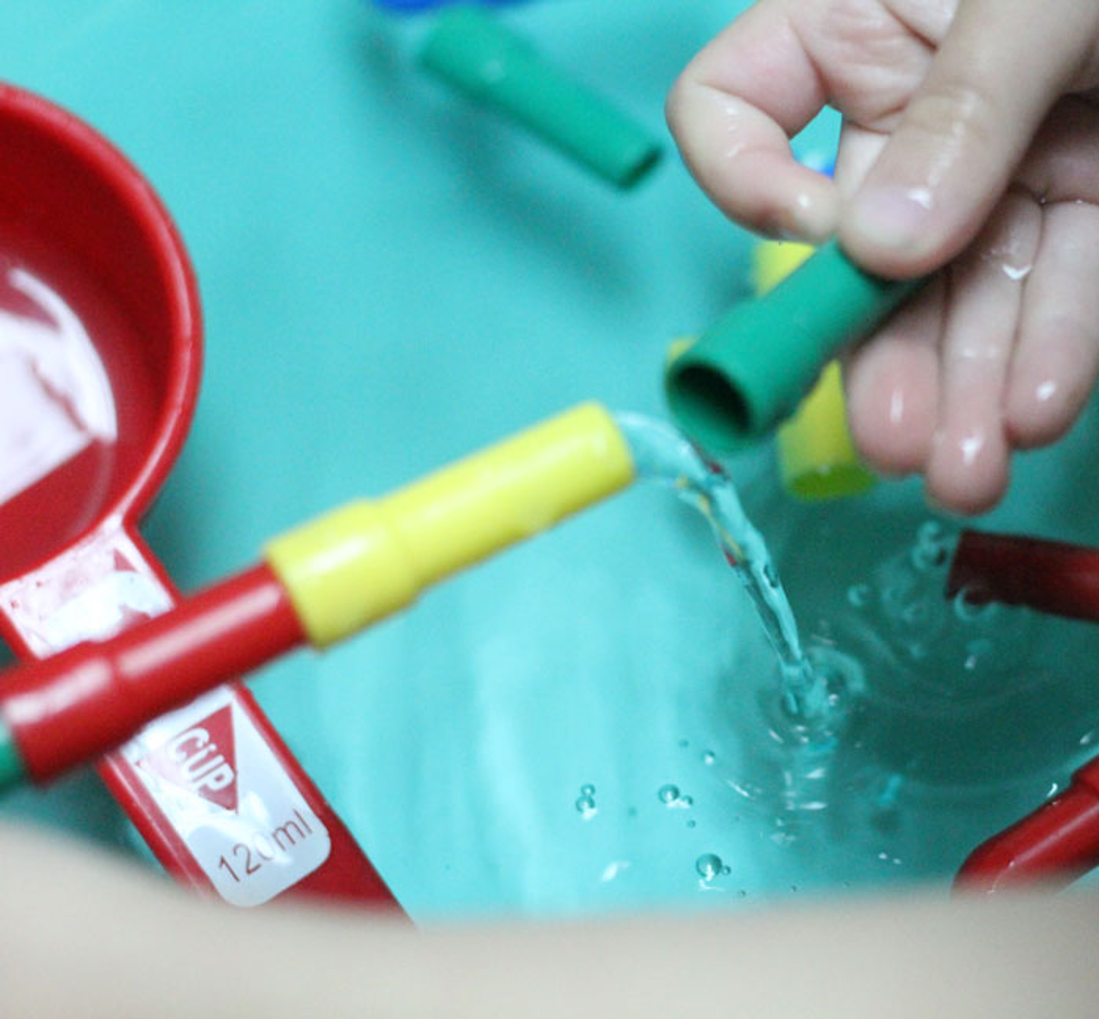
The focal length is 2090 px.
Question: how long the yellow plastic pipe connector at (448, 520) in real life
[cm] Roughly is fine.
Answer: About 5 centimeters.

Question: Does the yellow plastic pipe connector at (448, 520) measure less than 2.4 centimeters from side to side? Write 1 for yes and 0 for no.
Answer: 1

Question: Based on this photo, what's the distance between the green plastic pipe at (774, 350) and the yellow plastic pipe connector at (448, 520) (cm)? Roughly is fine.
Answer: About 6 centimeters.

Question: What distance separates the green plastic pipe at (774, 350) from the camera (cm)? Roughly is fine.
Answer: About 31 centimeters.

